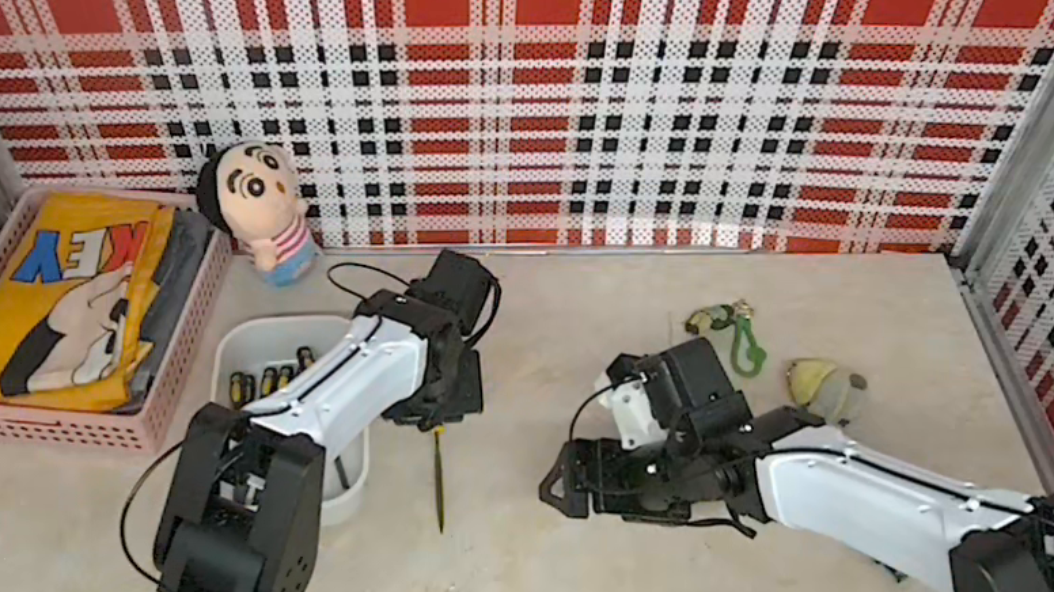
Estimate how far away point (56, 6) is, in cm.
101.8
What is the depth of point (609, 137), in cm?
117.5
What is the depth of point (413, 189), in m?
1.234
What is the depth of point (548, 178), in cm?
122.0
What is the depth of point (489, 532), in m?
1.008
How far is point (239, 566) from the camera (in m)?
0.639
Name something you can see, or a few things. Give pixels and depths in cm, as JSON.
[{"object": "black yellow file tool", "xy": [436, 455], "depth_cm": 104.7}, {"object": "white plastic storage box", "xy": [246, 342], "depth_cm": 107.9}, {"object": "green camouflage keychain toy", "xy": [700, 321], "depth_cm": 115.5}, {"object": "yellow printed cloth bag", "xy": [72, 306], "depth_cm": 109.1}, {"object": "pink perforated basket", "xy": [57, 315], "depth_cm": 108.6}, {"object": "cartoon boy doll", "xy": [246, 189], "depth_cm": 110.3}]
